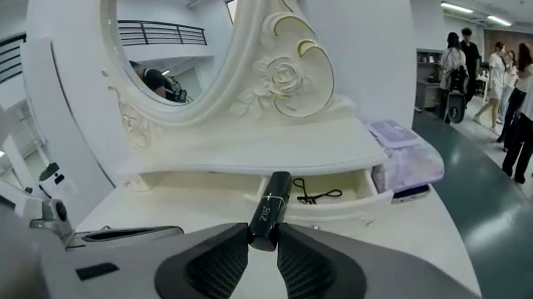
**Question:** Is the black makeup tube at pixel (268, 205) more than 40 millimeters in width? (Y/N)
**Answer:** N

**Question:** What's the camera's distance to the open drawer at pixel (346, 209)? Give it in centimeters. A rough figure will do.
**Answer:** It's 14 centimeters away.

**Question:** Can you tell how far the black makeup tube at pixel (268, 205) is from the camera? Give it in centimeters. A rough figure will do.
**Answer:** It's roughly 12 centimeters from the lens.

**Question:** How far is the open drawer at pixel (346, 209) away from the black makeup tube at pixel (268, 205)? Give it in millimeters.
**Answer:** My estimate is 84 millimeters.

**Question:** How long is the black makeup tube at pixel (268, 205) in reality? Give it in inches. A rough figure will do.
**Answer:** Maybe 3 inches.

